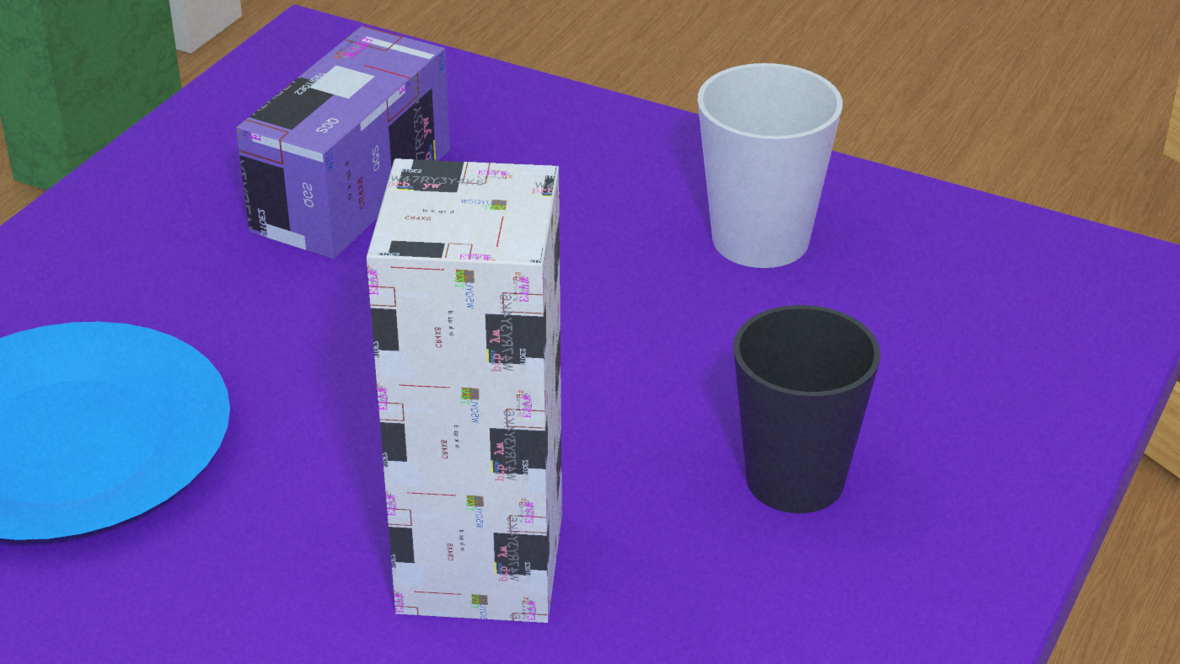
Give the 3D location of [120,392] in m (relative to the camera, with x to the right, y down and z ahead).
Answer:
(-0.247, 0.032, 1.050)

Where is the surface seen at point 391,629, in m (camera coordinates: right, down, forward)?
(-0.092, 0.137, 0.922)

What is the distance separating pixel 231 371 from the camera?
42.16 inches

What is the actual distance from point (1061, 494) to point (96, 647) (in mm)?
472

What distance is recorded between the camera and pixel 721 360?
1.079m

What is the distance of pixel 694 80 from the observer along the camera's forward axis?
2.612 metres

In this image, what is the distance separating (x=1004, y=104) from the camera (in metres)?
2.567

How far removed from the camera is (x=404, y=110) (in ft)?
3.858

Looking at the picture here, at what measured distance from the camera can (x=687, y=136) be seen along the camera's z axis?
4.122 feet

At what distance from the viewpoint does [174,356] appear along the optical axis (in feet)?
3.476

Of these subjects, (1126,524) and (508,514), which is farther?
(1126,524)

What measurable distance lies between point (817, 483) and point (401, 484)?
21.4 centimetres

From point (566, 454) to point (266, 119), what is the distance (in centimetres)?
27.6

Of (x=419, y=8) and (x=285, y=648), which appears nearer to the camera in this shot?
(x=285, y=648)

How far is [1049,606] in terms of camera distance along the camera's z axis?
93.4cm

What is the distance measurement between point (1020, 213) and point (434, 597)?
466 millimetres

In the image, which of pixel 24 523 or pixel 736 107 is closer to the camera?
pixel 24 523
